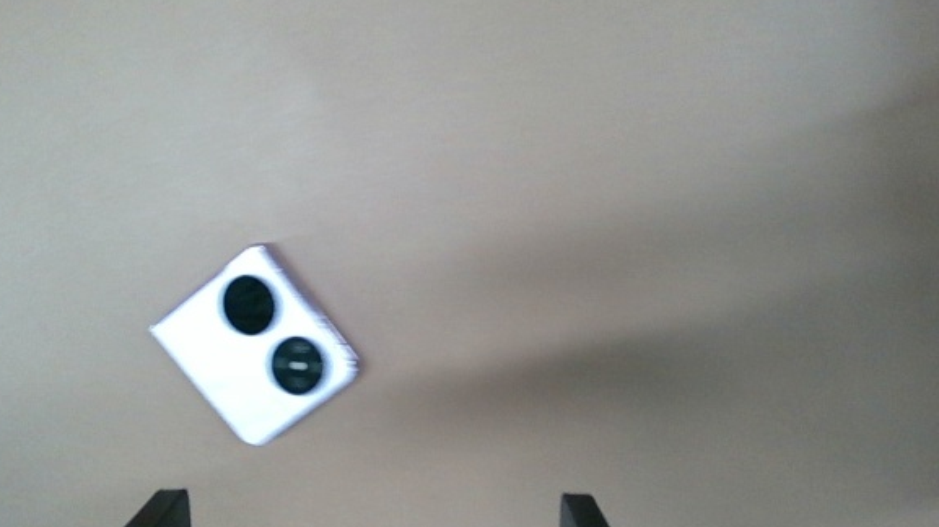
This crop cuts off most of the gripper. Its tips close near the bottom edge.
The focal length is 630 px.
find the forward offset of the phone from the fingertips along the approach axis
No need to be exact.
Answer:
Roughly 175 millimeters
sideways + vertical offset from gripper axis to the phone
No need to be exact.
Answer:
Left by 80 millimeters, up by 8 millimeters
